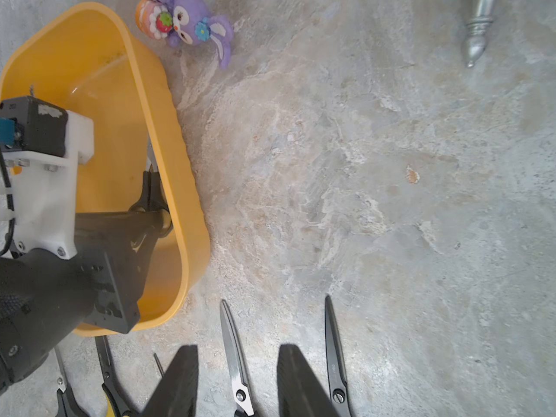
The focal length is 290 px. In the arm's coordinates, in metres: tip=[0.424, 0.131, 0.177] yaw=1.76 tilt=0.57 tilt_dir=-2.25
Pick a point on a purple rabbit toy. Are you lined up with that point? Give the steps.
Purple rabbit toy: at (173, 17)
Going straight down, the gripper lands at: (312, 246)
Gap right in the picture ≈ -0.111 m
Gap up in the picture ≈ 0.178 m
Picture right, in the arm's axes = (cos(yaw), sin(yaw)) = (cos(1.76), sin(1.76)) = (-0.188, 0.982)
Picture up, in the arm's axes = (-sin(yaw), cos(yaw)) = (-0.982, -0.188)
Move = gap right × picture right + gap up × picture up = -0.111 × (-0.188, 0.982) + 0.178 × (-0.982, -0.188) = (-0.154, -0.142) m
New position = tip + move = (0.424, 0.131) + (-0.154, -0.142) = (0.270, -0.011) m
Distance to move = √((-0.154)² + (-0.142)²) = 0.209 m
Lined up (within 0.02 m)? 0.209 ≥ 0.02, so no
